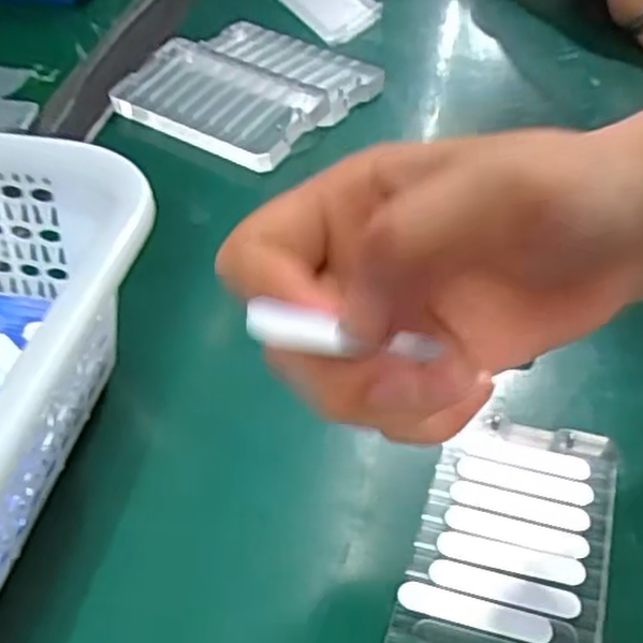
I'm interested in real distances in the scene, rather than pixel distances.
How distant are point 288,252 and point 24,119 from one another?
14.58 inches

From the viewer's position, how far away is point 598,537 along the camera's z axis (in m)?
0.259

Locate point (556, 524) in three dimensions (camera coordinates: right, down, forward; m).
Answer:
(0.087, 0.075, 0.265)

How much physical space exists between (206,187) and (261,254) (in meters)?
0.272

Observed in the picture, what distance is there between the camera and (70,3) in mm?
629

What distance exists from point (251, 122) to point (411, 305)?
0.324 metres

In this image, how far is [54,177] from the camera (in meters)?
0.315

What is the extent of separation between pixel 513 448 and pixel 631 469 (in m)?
0.052

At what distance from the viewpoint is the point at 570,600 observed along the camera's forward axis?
24.1 cm

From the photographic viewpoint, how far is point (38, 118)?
0.497m

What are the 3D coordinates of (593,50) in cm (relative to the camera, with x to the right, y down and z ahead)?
(19.6, -18.8, 56.8)

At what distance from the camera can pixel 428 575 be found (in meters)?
0.251

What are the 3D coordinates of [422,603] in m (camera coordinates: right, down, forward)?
(0.034, 0.095, 0.241)

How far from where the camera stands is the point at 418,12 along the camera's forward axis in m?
0.607

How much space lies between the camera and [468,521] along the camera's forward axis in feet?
0.874

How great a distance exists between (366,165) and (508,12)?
49.1 centimetres

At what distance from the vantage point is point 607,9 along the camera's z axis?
584 mm
